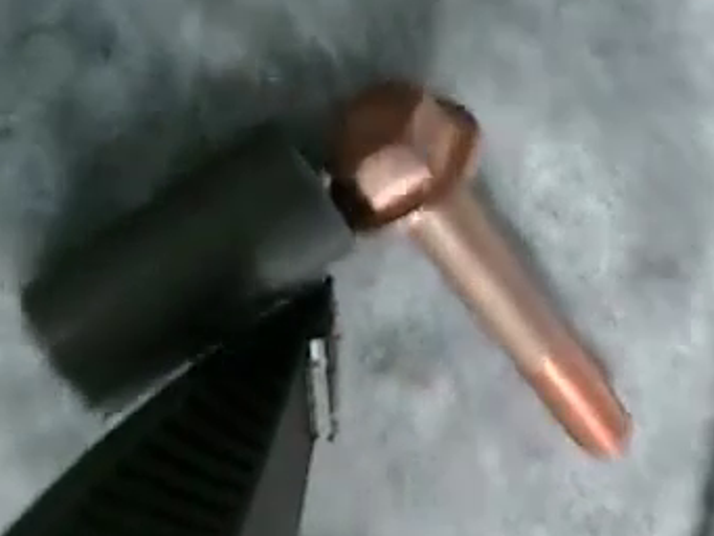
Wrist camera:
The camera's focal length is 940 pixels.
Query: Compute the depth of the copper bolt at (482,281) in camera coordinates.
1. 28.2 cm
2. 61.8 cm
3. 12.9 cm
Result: 3.
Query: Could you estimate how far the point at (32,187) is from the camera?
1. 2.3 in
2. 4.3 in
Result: 2.
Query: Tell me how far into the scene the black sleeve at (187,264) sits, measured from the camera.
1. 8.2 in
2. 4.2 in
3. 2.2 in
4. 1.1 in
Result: 2.
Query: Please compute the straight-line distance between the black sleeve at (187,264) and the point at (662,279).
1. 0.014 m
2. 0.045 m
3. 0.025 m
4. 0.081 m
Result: 4.
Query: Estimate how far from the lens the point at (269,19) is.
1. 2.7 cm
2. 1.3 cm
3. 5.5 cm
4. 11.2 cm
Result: 4.
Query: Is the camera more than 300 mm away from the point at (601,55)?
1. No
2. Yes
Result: 1.
